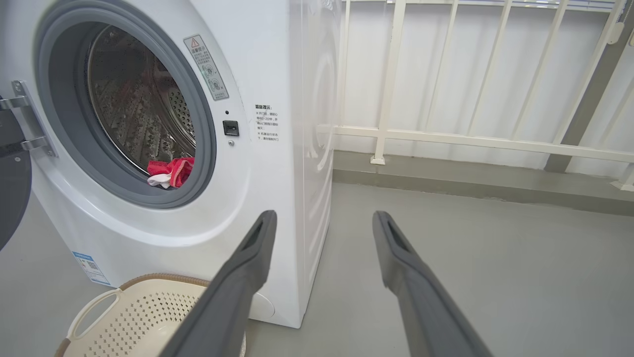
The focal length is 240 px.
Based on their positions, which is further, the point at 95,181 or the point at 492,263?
the point at 492,263

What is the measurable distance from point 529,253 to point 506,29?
32.64 inches

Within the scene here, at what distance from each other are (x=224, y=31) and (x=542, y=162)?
1.47 metres

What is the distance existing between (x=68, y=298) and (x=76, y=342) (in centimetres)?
31.4

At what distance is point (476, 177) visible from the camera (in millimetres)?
1036

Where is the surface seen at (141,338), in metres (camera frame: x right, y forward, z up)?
(-0.374, 0.511, -0.354)

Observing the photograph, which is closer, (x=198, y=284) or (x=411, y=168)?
(x=198, y=284)

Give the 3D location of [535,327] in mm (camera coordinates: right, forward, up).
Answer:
(507, 515, -344)

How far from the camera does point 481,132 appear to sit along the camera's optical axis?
1069mm

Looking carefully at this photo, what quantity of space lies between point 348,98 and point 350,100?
0.041 ft

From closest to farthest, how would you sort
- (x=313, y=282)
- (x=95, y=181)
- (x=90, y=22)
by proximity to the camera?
(x=90, y=22) < (x=95, y=181) < (x=313, y=282)

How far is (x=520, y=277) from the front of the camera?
2.097 ft

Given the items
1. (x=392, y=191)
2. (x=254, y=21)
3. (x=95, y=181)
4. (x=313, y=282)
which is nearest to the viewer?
(x=254, y=21)

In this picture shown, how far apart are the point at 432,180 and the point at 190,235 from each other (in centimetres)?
94.1

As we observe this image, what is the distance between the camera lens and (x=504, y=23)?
836 mm

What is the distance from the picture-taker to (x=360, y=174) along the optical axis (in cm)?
107.3

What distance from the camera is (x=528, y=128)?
1038 mm

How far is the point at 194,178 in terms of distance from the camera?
40.2 cm

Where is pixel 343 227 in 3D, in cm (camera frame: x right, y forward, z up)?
(10.8, 84.1, -17.7)

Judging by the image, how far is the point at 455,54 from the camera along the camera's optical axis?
37.68 inches

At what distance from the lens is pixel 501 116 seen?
1.03 m

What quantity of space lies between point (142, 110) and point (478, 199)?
1241mm

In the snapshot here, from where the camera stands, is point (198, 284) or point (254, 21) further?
point (198, 284)
